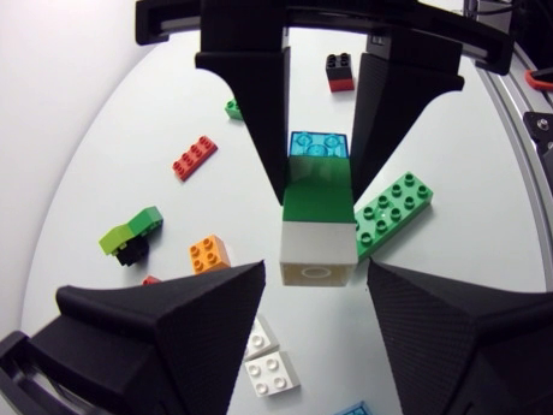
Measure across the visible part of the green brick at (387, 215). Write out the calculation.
Real size ≈ 3.3 cm
Opposite edges: (374, 200), (400, 230)
Apparent size = √((400 − 374)² + (230 − 200)²) = 40 px
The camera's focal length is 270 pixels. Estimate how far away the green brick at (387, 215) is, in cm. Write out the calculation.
Distance from the camera = focal length × real size / apparent size = 270 × 3.3 / 40 = 22.3 cm
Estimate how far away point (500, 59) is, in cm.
8.9
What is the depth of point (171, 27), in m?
0.085
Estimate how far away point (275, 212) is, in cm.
26.7
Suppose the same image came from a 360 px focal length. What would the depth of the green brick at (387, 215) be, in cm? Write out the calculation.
Distance from the camera = focal length × real size / apparent size = 360 × 3.3 / 40 = 29.7 cm
